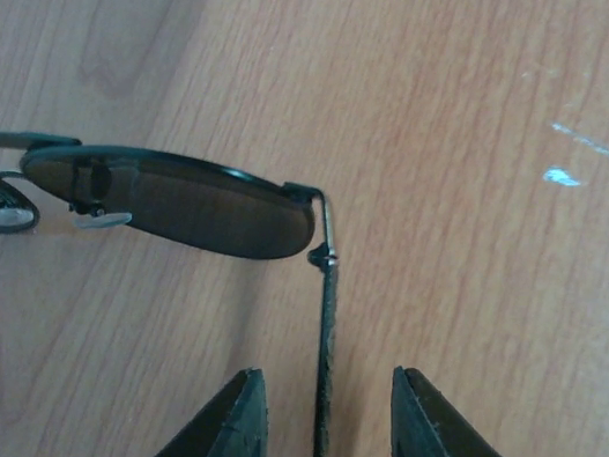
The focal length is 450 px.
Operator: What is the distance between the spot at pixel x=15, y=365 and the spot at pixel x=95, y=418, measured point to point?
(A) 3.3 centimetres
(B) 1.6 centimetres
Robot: (A) 3.3 centimetres
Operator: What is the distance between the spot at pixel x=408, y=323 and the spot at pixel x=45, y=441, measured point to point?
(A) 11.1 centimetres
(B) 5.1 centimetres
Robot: (A) 11.1 centimetres
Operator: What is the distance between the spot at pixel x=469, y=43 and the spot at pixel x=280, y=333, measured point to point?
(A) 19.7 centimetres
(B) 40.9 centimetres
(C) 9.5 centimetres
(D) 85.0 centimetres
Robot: (C) 9.5 centimetres
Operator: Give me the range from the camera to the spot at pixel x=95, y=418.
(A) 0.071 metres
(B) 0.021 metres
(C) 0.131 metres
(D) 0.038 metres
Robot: (C) 0.131 metres
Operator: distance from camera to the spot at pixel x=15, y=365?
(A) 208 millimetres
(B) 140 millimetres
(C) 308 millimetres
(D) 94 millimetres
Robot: (B) 140 millimetres
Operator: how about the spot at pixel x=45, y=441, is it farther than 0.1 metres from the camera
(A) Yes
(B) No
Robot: (A) Yes
